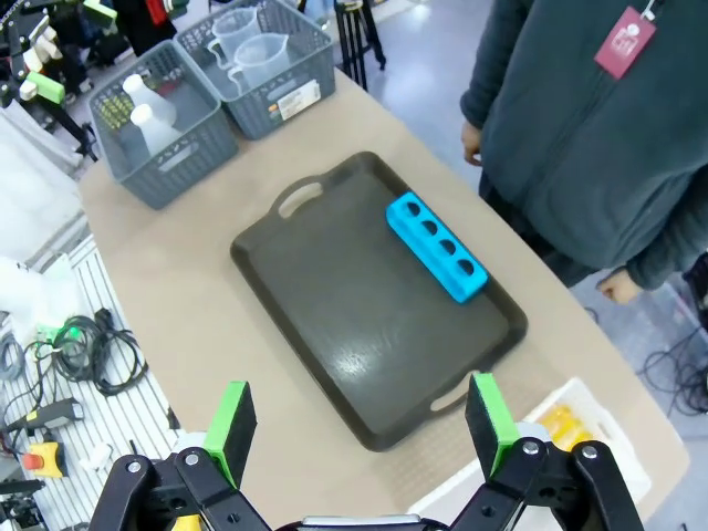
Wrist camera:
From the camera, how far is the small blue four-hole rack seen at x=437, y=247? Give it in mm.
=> 554 millimeters
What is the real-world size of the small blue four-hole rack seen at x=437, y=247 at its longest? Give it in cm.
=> 17.5 centimeters
